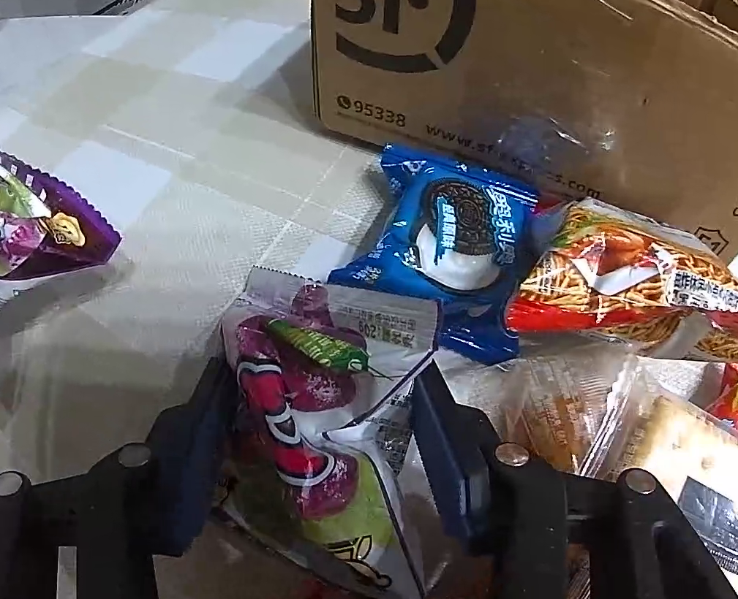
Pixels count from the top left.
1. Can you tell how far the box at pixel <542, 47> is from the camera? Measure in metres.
about 0.112 m
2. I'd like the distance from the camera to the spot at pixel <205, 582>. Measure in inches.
about 4.2 in
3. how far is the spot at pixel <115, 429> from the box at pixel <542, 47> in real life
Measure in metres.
about 0.181 m
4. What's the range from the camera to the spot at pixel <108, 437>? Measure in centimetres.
about 12.5 cm
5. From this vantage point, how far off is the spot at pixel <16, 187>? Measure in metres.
about 0.108 m
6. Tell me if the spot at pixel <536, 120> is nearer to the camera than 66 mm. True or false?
false
